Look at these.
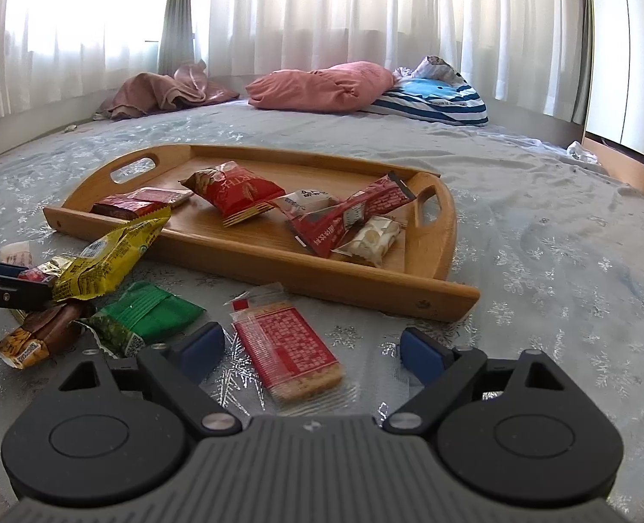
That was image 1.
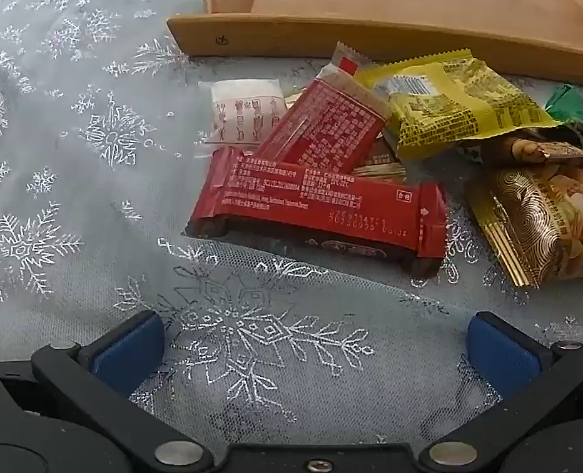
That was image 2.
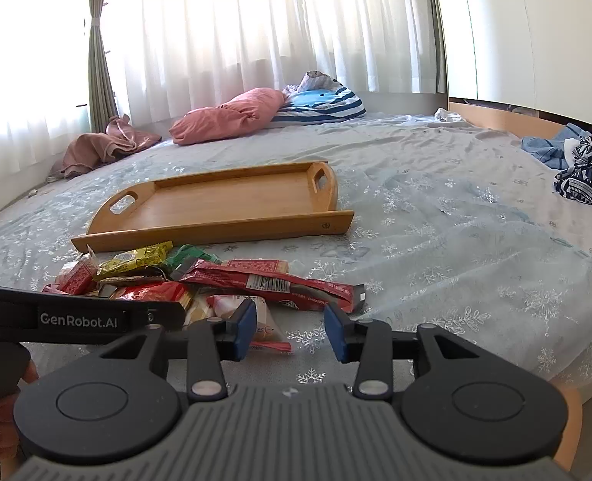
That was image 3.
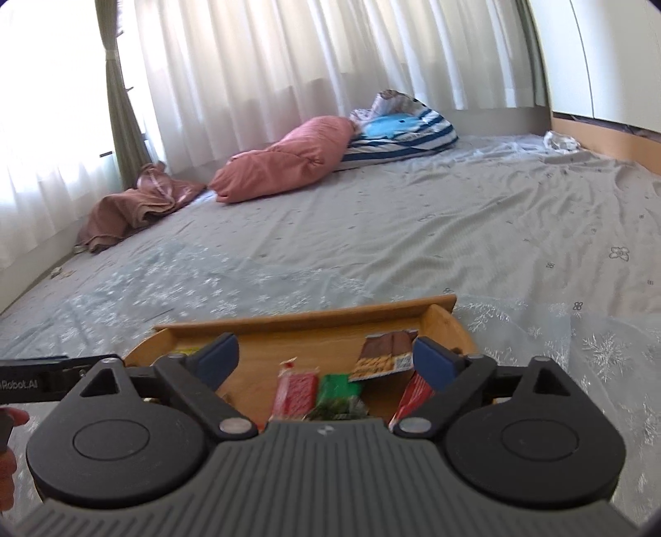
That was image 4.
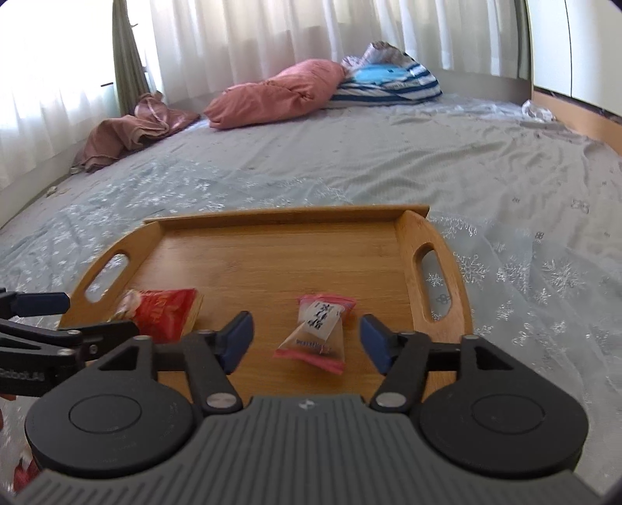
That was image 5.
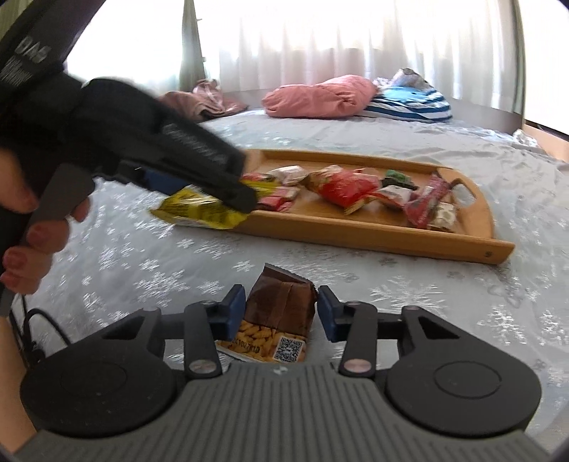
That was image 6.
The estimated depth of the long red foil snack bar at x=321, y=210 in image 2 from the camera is 15.5 centimeters.
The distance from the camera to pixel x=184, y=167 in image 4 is 155.0 centimeters.
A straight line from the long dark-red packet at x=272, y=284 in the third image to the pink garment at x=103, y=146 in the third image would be 137.8 centimeters long.
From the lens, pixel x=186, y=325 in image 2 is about 14.5 centimeters away.
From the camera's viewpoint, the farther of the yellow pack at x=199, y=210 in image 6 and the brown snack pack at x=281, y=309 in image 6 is the yellow pack.
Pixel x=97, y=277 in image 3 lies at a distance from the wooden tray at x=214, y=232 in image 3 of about 13.6 centimeters.
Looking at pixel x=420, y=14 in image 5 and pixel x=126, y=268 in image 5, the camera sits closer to pixel x=126, y=268 in image 5.
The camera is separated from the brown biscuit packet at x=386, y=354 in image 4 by 23.9 centimeters.
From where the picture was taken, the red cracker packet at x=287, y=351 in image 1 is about 14.3 centimeters away.
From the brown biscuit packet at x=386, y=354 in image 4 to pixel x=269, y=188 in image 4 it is 81.8 centimeters.
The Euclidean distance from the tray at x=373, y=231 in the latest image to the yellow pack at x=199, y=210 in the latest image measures 14.2 centimeters.
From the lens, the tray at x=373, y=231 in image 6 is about 21.7 centimeters away.
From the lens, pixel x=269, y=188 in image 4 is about 95.8 centimeters away.
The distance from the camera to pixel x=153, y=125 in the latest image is 8.6 centimeters.
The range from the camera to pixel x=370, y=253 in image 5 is 27.2 centimeters.
